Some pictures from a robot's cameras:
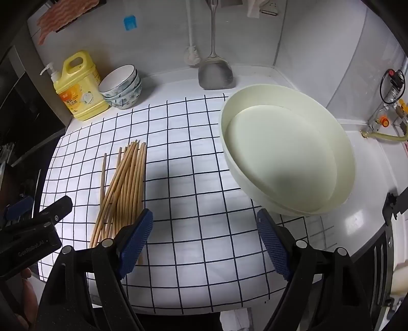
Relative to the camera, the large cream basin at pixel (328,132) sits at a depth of 28.0 cm.
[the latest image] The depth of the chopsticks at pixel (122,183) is 28.2 cm.
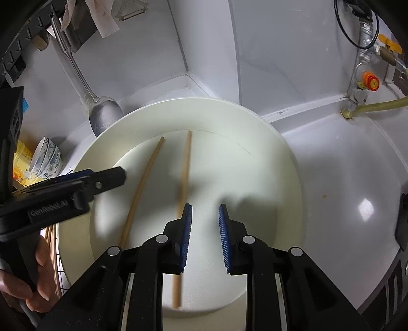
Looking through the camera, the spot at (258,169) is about 18.6 cm away.
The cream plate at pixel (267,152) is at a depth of 16.4 cm.
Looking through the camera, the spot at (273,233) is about 14.4 cm away.
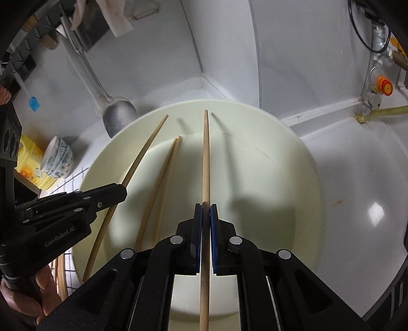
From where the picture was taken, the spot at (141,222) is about 18.7 cm away.
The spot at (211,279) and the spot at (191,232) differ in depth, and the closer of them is the spot at (191,232).
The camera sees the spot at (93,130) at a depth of 37.1 cm.
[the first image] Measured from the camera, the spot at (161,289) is 19.8 cm away.
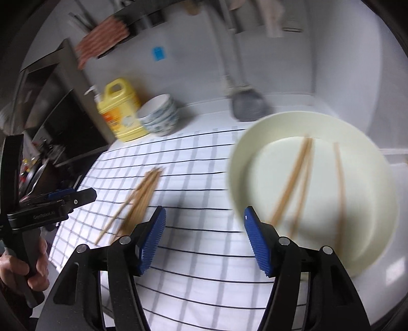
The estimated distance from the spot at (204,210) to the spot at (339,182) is 24.7 cm.
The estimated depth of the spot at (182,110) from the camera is 48.9 cm.
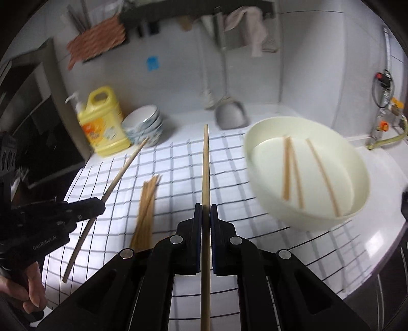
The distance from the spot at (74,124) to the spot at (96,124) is 14.8 cm.
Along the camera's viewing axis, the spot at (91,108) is 34.3 cm out.
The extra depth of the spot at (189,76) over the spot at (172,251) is 35.0 cm.
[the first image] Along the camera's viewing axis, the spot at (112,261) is 6.2 cm out.
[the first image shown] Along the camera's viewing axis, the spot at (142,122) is 35.1 cm out.
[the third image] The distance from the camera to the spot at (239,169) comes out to 19.6 cm.
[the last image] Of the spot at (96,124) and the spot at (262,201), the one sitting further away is the spot at (96,124).
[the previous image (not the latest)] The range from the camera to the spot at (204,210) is 26.9 cm.
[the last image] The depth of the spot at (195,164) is 37.6 cm.
